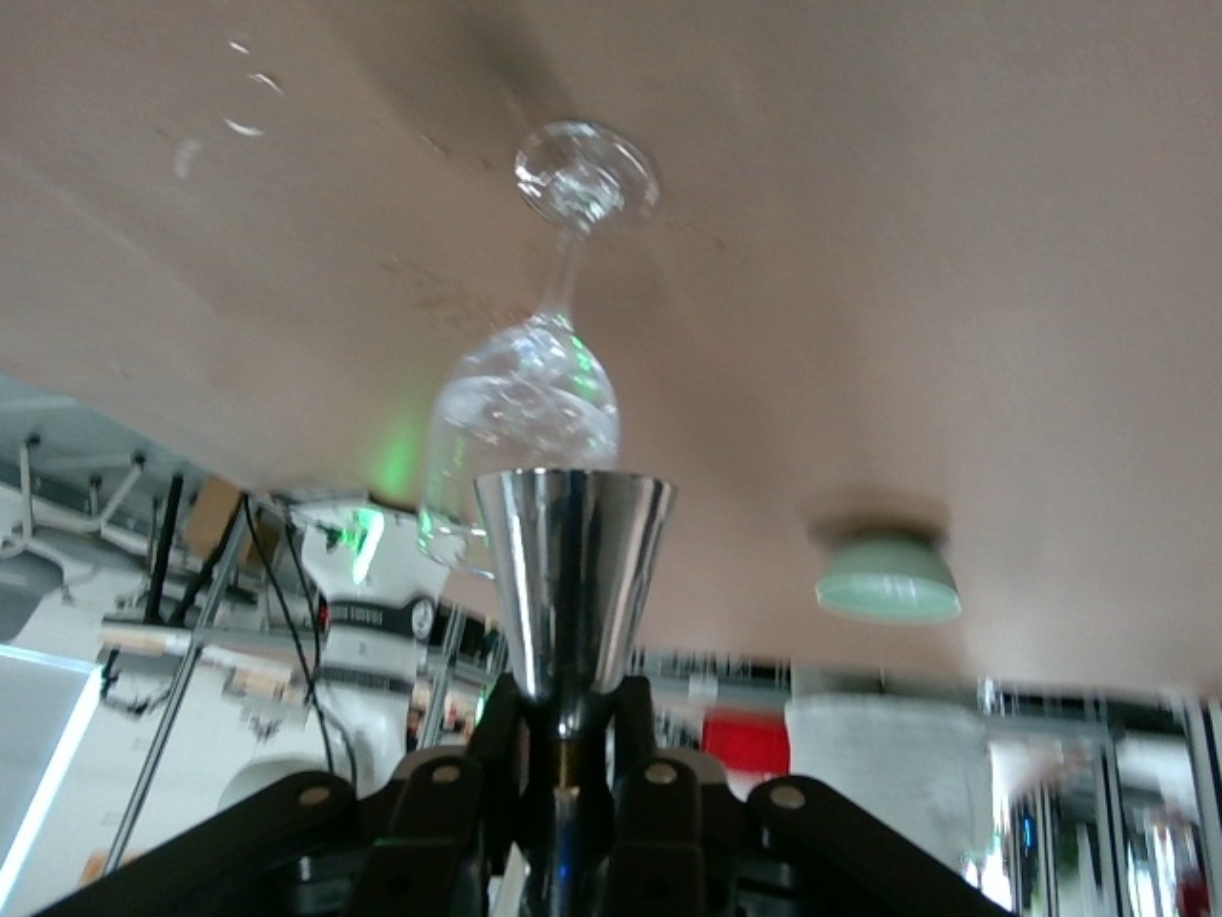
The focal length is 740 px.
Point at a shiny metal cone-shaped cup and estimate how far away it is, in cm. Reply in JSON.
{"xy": [575, 535], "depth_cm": 13.8}
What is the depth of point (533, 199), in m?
0.378
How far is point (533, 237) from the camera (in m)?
0.405
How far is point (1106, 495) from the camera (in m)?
0.574
